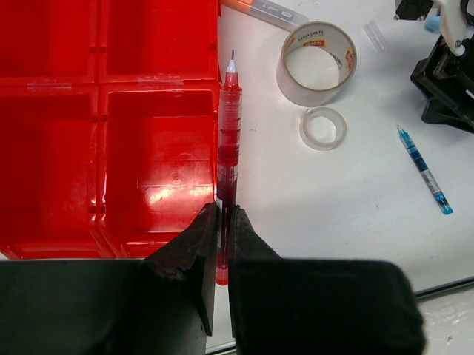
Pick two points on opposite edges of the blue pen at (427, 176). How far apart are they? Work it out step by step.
True size ≈ 12.2 cm
Edge pixels: (399, 126), (449, 214)
Size in the image = √((449 − 399)² + (214 − 126)²) = 101 px
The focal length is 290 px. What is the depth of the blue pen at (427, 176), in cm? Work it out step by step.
Depth = focal length × true size ÷ size in the image = 290 × 12.2 ÷ 101 = 35.0 cm
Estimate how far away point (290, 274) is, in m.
0.033
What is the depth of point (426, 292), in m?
0.341
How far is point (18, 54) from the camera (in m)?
0.324
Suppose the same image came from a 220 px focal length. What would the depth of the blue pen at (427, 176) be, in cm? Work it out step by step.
Depth = focal length × true size ÷ size in the image = 220 × 12.2 ÷ 101 = 26.6 cm
